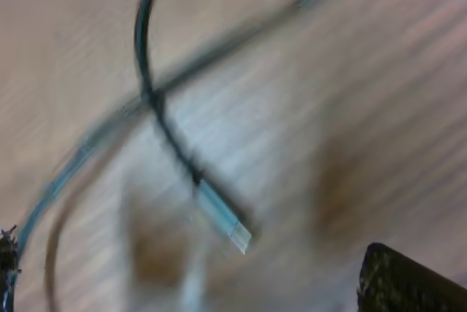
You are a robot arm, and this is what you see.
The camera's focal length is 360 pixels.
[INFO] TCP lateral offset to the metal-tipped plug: Right: 14 millimetres
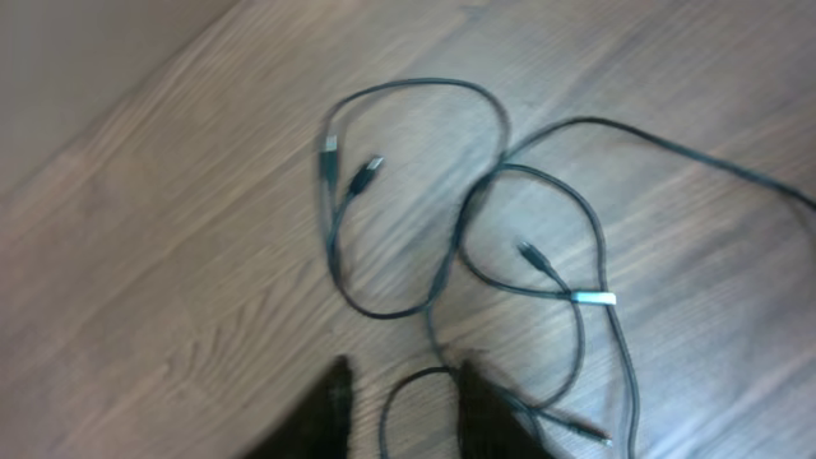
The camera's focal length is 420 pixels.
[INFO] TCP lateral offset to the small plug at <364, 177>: Left: 41 millimetres
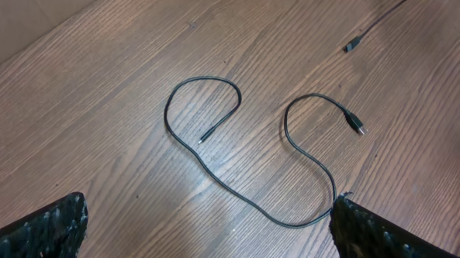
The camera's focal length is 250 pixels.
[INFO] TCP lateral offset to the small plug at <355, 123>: Right: 251 millimetres
